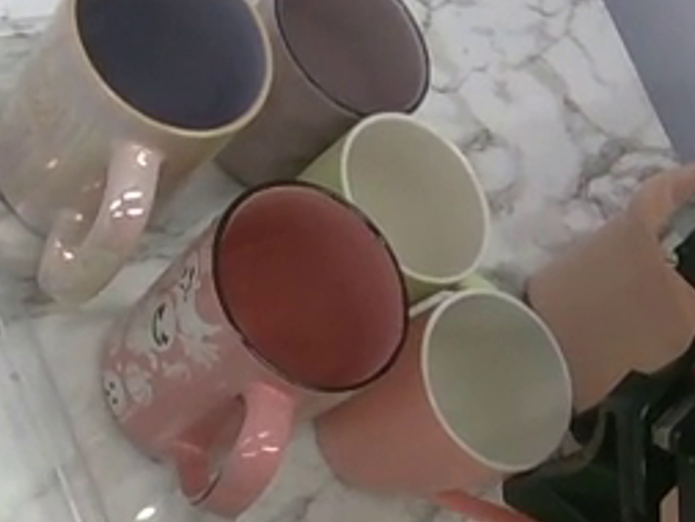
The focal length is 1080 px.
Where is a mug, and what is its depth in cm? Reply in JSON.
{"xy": [144, 72], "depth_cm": 43.1}
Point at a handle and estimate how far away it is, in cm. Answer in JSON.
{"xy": [89, 248], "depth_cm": 41.1}
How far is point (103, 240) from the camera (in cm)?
40.7
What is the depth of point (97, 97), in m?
0.397
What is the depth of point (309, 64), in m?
0.505
